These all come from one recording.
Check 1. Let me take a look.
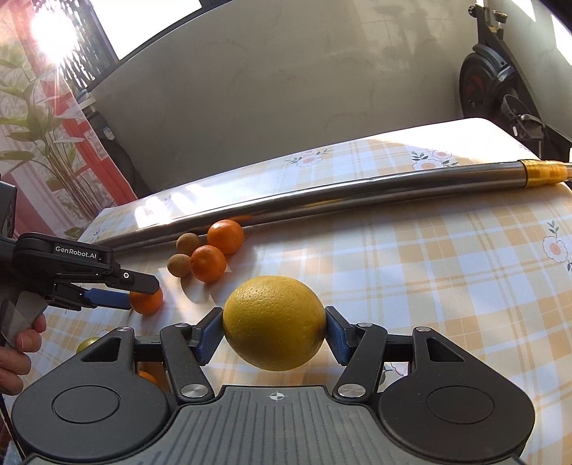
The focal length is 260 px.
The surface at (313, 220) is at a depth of 28.9 cm.
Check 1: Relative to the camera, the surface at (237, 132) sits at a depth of 144.7 cm.
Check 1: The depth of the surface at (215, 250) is 26.9 cm.
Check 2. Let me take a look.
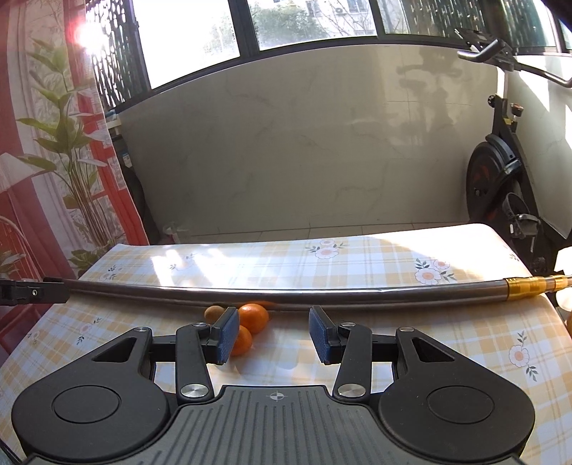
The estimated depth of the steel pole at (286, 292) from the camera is 35.4 cm.
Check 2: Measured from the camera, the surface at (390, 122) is 121.2 cm away.
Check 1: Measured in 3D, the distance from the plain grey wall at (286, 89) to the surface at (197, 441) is 149.1 cm.
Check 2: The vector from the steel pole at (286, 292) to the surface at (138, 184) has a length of 174.1 cm.
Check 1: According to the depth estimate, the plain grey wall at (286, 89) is 123.6 cm from the camera.
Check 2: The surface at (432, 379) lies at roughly 5.6 cm from the camera.
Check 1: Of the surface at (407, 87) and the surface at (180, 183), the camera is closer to the surface at (407, 87).
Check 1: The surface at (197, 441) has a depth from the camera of 4.1 cm.
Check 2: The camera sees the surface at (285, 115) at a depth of 132.8 cm.
